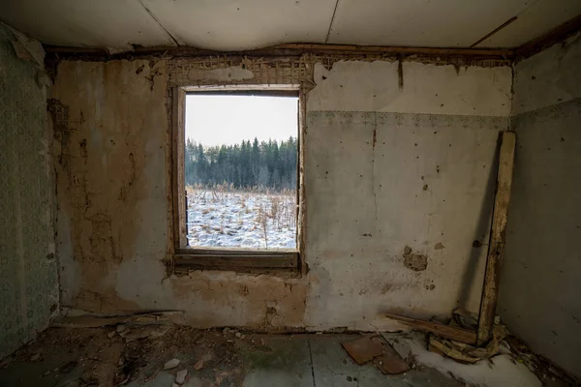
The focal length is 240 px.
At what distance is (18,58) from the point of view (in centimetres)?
189

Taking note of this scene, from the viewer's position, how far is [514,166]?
6.68 ft

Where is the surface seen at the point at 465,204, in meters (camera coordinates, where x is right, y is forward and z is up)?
(1.52, 2.10, -0.10)

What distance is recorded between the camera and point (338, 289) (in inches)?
84.5

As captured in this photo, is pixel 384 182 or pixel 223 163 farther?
pixel 223 163

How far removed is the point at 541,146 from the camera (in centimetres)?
186

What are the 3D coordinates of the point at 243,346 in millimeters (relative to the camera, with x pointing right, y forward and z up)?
(-391, 2010, -1276)

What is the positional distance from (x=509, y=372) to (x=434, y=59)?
97.5 inches

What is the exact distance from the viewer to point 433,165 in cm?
208

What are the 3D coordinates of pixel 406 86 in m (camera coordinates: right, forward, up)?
(0.98, 2.04, 0.90)

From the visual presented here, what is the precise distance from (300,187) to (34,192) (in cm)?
222

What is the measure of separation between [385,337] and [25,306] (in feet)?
9.84

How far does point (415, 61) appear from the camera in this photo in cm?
204

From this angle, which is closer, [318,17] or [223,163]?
[318,17]

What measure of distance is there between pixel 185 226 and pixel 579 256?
9.85 ft

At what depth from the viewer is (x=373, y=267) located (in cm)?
214

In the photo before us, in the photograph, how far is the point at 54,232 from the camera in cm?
217

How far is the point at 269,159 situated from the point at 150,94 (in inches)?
46.0

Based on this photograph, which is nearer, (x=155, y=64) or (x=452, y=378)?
(x=452, y=378)

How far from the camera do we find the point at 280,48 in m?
2.03

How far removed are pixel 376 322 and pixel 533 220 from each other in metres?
1.52
